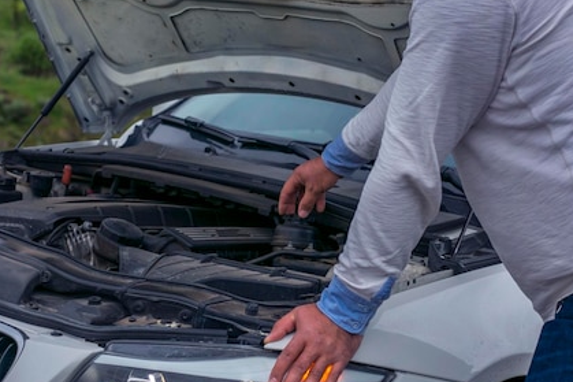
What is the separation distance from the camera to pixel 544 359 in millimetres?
2007

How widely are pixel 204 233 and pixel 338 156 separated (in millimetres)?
755

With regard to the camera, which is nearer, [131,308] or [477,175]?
[477,175]

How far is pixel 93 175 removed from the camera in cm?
390

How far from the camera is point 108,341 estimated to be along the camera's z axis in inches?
92.0

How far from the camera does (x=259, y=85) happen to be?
4.00m

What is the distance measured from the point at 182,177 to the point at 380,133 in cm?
120

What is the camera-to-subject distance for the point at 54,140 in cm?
1199

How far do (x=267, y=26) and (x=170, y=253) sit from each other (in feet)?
3.70

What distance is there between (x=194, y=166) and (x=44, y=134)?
28.6 feet

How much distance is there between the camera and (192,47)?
4120 millimetres

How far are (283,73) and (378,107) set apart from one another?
4.14 feet

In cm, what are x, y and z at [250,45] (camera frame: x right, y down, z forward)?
(-14, -56, 396)

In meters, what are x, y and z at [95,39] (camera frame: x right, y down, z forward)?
(-0.81, -0.64, 4.28)

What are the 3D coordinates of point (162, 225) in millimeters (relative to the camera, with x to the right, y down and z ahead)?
(-434, 119, 3532)

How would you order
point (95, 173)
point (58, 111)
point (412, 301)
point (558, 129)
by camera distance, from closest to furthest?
point (558, 129), point (412, 301), point (95, 173), point (58, 111)

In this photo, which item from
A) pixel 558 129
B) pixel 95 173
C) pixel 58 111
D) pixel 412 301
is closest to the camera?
pixel 558 129

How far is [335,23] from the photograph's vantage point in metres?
3.64

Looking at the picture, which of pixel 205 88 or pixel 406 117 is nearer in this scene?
pixel 406 117

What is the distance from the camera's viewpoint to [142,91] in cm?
435

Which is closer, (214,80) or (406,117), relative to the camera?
(406,117)

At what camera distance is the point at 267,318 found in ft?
8.02

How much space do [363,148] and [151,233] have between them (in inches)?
39.5
